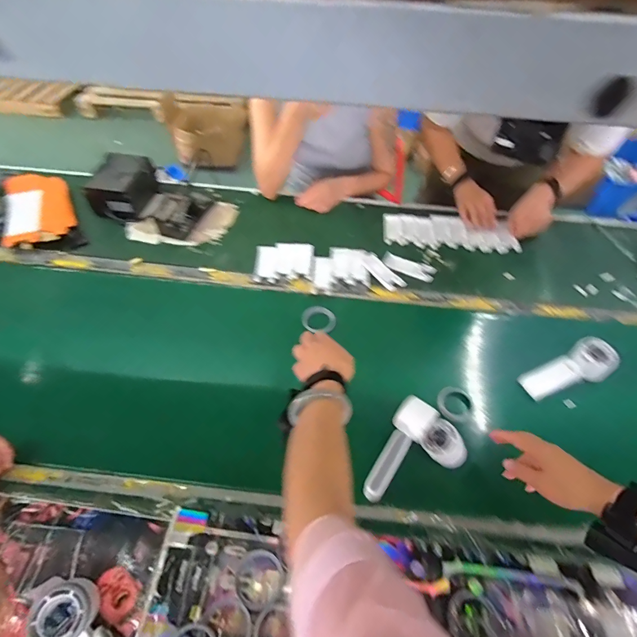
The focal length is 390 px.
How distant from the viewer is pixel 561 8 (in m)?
0.12

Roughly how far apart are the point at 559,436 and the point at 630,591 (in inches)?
8.46

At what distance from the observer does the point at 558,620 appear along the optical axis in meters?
0.47

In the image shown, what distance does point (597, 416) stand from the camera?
2.181ft

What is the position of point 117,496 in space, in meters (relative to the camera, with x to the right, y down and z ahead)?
(-0.277, 0.246, 0.534)

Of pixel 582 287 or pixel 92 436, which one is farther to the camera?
pixel 582 287

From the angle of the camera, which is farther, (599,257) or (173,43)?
(599,257)

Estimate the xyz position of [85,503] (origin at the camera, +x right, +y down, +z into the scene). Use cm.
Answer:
(-31.6, 25.0, 52.5)

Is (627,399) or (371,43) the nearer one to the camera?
(371,43)

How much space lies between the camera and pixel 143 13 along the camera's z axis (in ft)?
0.41

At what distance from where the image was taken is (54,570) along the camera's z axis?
0.48m

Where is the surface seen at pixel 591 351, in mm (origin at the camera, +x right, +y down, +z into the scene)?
(476, 57, 675)

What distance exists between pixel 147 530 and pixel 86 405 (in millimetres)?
221

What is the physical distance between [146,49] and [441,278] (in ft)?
2.52

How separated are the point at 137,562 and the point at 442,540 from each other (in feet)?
1.29

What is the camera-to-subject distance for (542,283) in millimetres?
835

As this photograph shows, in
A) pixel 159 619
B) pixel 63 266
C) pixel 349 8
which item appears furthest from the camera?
pixel 63 266

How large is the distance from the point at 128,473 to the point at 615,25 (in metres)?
0.65

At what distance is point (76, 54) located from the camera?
137mm

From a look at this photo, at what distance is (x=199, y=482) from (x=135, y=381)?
0.628 feet

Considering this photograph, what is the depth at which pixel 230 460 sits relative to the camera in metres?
0.59

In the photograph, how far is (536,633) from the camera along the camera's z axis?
46.0 centimetres

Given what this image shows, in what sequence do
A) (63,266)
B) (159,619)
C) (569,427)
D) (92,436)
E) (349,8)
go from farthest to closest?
(63,266), (569,427), (92,436), (159,619), (349,8)
